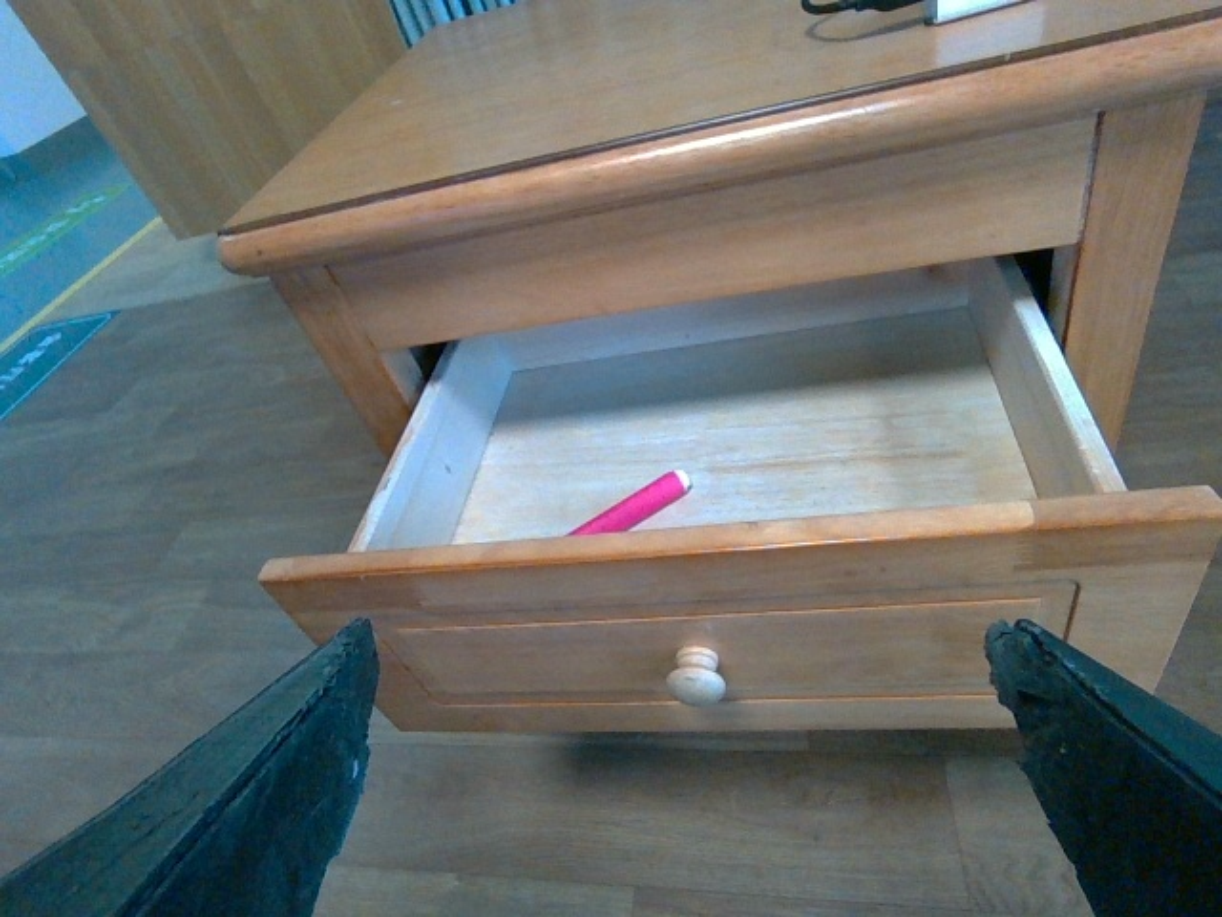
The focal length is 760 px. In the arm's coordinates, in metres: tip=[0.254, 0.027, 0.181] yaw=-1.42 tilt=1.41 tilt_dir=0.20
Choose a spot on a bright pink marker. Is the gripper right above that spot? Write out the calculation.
Bright pink marker: at (631, 501)
Spot straight below the gripper: below the image
Gap right in the image ≈ -0.059 m
Gap up in the image ≈ 0.270 m
Image right, in the arm's axes = (cos(yaw), sin(yaw)) = (cos(-1.42), sin(-1.42)) = (0.150, -0.989)
Image up, in the arm's axes = (-sin(yaw), cos(yaw)) = (0.989, 0.150)
Move = gap right × image right + gap up × image up = -0.059 × (0.150, -0.989) + 0.270 × (0.989, 0.150) = (0.258, 0.099) m
Goal = tip + move = (0.254, 0.027) + (0.258, 0.099) = (0.512, 0.126) m
Length of the move = √(0.258² + 0.099²) = 0.276 m
Lined up (within 0.02 m)? 0.276 ≥ 0.02, so no
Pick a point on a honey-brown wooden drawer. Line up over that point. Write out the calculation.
Honey-brown wooden drawer: at (726, 652)
Spot straight below the gripper: below the image
Gap right in the image ≈ -0.013 m
Gap up in the image ≈ 0.138 m
Image right, in the arm's axes = (cos(yaw), sin(yaw)) = (cos(-1.42), sin(-1.42)) = (0.150, -0.989)
Image up, in the arm's axes = (-sin(yaw), cos(yaw)) = (0.989, 0.150)
Move = gap right × image right + gap up × image up = -0.013 × (0.150, -0.989) + 0.138 × (0.989, 0.150) = (0.135, 0.034) m
Goal = tip + move = (0.254, 0.027) + (0.135, 0.034) = (0.389, 0.061) m
Length of the move = √(0.135² + 0.034²) = 0.139 m
Lined up before the move (within 0.02 m)? 0.139 ≥ 0.02, so no
